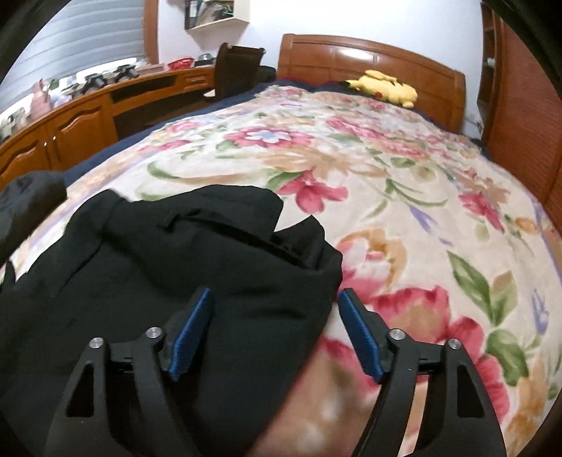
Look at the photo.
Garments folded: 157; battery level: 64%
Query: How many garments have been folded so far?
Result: So far, 157 garments have been folded.
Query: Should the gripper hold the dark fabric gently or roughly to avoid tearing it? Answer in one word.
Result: Gently
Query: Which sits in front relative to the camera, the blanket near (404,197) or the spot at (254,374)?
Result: The spot at (254,374)
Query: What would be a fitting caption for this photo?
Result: A gripper reaches toward dark fabric on a flower-patterned bed.
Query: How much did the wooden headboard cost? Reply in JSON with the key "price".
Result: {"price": "can't tell from the photo"}
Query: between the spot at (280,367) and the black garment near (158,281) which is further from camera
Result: The black garment near (158,281)
